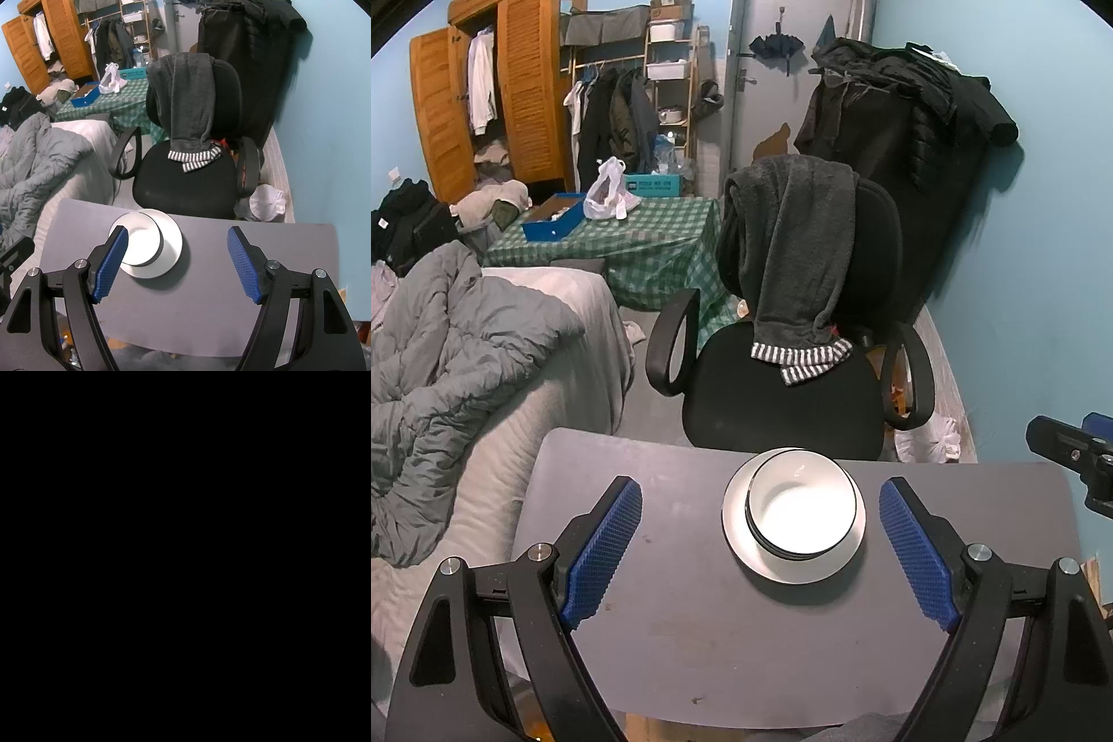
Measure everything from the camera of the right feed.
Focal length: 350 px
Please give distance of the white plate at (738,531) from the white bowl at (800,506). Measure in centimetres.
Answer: Looks like 8.3 cm.
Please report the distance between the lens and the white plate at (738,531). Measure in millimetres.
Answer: Depth: 367 mm.
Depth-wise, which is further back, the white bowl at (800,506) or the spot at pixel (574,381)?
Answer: That's the spot at pixel (574,381).
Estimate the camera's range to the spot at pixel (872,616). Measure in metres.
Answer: 0.344 m from the camera.
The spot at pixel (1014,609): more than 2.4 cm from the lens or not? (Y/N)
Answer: Y.
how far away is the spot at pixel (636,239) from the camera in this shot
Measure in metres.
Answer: It's roughly 1.395 m from the lens.
